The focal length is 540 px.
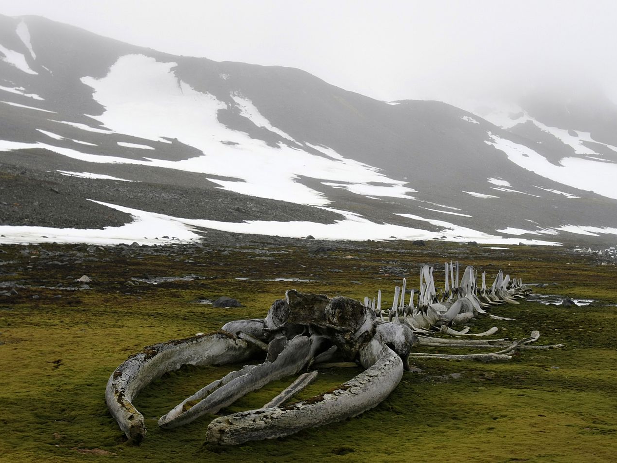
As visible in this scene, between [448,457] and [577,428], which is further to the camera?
[577,428]

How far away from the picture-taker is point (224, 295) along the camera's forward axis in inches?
603

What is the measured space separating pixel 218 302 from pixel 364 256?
22.7m

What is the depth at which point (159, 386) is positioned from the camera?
5.82 metres

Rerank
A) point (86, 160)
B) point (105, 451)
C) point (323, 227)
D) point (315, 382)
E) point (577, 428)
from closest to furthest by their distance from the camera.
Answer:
point (105, 451), point (577, 428), point (315, 382), point (323, 227), point (86, 160)

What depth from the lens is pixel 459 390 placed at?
21.6 feet

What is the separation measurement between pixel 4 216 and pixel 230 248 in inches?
470

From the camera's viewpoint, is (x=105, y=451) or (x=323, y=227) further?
(x=323, y=227)

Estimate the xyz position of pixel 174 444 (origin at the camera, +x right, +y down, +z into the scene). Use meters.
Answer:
(-1.06, 1.69, 4.31)

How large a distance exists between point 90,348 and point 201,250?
70.4 ft

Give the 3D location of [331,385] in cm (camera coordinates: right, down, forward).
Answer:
(27, 179, 630)

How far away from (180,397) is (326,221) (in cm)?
5494

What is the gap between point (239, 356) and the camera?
701 cm

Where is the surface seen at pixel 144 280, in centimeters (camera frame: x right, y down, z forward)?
(-516, 154, 1715)

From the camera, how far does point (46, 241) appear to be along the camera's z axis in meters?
24.2

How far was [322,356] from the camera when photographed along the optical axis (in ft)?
22.9

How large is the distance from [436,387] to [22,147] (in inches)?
3034

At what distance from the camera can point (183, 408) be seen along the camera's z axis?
469 cm

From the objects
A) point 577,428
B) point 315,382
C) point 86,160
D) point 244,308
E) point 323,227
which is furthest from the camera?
point 86,160

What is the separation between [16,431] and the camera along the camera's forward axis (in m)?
4.50

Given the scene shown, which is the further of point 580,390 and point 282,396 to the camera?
point 580,390

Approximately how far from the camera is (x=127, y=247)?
1022 inches

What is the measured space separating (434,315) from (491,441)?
6347 mm
